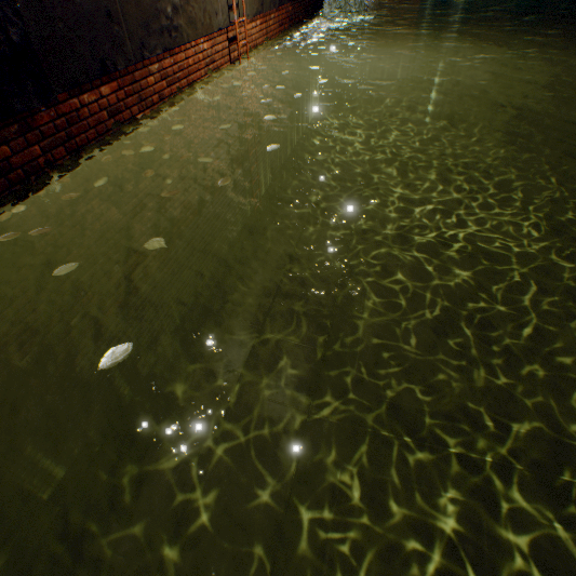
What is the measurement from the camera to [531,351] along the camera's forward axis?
6587 mm

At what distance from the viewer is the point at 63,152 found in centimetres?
320

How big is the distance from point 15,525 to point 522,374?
760cm

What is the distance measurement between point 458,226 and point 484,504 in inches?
282

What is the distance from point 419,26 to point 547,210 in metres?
10.3

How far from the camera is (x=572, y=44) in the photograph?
14996 mm

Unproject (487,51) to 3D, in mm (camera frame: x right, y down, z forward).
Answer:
(8585, -10181, 15748)

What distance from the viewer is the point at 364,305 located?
7416 millimetres

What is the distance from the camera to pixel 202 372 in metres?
5.53

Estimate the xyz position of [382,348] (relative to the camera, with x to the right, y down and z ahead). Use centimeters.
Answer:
(179, 118, 667)

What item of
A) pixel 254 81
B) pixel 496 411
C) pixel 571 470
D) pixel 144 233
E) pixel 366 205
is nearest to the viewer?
pixel 144 233

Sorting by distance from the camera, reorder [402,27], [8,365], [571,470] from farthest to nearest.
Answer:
[402,27] > [571,470] > [8,365]

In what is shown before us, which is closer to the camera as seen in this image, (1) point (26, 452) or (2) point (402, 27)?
(1) point (26, 452)

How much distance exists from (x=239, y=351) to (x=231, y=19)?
18.3 feet

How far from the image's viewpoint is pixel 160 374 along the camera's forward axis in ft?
16.6

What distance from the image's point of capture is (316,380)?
5897mm

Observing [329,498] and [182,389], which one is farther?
[182,389]

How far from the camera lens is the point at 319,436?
526 centimetres

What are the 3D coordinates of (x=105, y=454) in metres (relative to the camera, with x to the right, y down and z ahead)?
(-2.30, 2.09, 4.16)

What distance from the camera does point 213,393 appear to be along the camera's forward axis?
211 inches

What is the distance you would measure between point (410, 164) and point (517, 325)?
23.9 ft

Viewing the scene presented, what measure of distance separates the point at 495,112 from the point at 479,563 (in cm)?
1697

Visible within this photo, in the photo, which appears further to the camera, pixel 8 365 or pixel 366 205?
pixel 366 205
